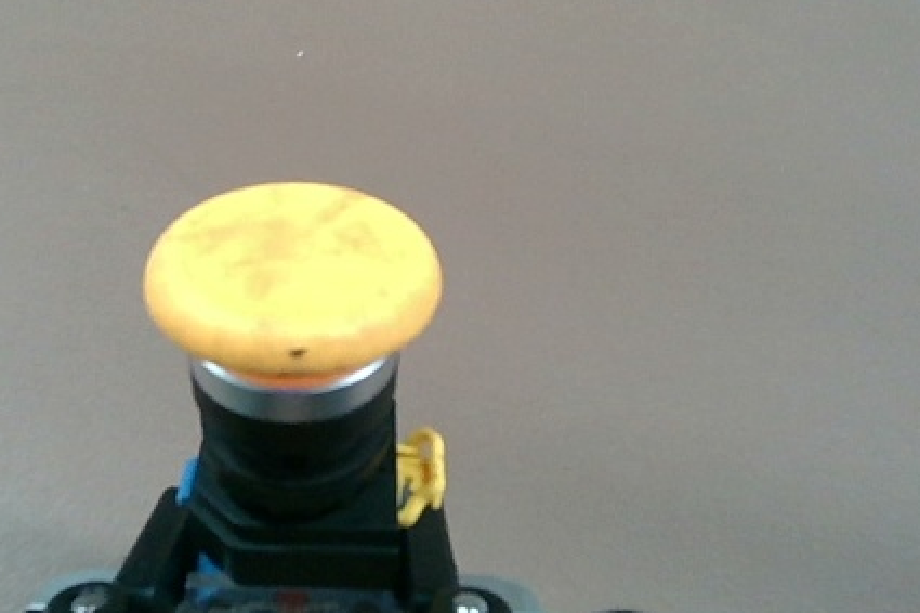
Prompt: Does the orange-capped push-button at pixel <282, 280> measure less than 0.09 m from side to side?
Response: yes

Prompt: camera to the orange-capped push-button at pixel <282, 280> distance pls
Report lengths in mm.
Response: 102

